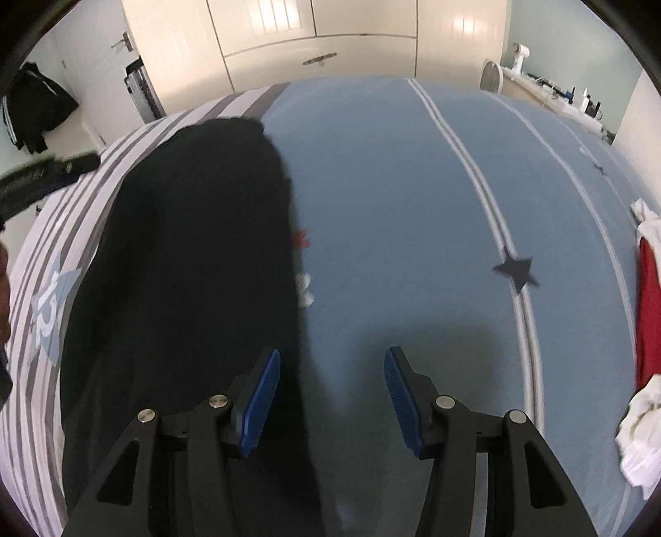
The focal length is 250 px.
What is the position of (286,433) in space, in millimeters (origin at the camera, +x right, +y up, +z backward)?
(-21, -69, -102)

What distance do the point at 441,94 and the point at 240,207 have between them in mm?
293

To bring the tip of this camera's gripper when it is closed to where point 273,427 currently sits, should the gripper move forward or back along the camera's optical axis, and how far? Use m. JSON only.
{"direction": "back", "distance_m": 0.026}

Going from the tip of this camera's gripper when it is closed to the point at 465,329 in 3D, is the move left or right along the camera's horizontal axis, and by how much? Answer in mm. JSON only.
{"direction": "right", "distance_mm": 67}

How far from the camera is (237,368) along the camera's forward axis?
0.114 m

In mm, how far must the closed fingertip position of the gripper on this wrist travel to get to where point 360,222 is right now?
80

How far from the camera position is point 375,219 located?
0.155 metres

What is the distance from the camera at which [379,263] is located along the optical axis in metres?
0.141

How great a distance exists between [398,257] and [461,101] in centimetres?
26.5

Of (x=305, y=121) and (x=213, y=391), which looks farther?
(x=305, y=121)

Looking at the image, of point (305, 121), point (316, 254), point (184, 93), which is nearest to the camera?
point (316, 254)

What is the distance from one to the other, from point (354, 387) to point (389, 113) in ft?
0.838

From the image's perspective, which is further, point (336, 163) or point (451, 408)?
point (336, 163)

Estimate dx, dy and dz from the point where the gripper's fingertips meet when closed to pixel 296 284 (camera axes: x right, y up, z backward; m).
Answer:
(-0.020, 0.036, -0.008)

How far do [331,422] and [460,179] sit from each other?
0.602ft

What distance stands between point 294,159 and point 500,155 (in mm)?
189

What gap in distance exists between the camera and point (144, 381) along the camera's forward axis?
10.9 cm

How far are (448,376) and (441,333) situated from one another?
0.073 ft

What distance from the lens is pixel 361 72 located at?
0.705 meters

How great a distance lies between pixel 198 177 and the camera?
0.553 ft

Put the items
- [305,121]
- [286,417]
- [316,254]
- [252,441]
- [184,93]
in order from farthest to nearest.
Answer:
1. [184,93]
2. [305,121]
3. [316,254]
4. [286,417]
5. [252,441]

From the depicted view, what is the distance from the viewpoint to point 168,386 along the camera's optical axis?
0.359ft

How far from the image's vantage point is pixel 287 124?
8.94 inches

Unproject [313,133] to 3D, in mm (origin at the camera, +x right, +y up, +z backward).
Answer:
(-17, 140, -211)

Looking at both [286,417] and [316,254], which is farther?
[316,254]

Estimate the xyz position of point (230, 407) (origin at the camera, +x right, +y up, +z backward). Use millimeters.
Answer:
(-31, -38, -67)

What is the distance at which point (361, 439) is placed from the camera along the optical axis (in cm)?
9.7
